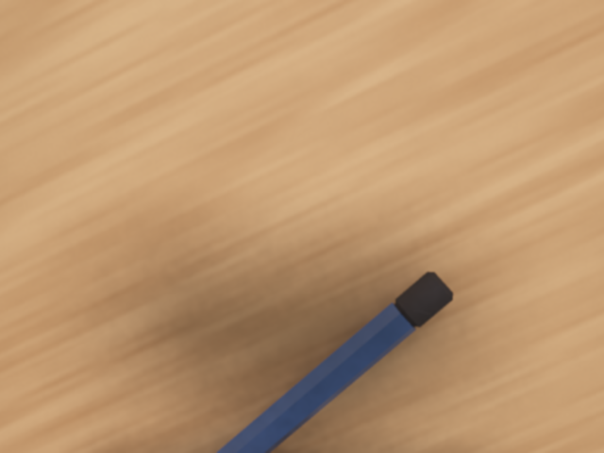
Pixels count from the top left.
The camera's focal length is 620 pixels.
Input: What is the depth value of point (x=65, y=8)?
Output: 0.127 m
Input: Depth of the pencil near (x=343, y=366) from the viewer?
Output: 0.127 m
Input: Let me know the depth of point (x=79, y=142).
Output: 0.130 m
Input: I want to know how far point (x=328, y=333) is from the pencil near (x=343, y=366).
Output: 0.009 m
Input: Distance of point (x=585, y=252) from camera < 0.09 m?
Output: No
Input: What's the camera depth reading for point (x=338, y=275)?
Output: 0.132 m
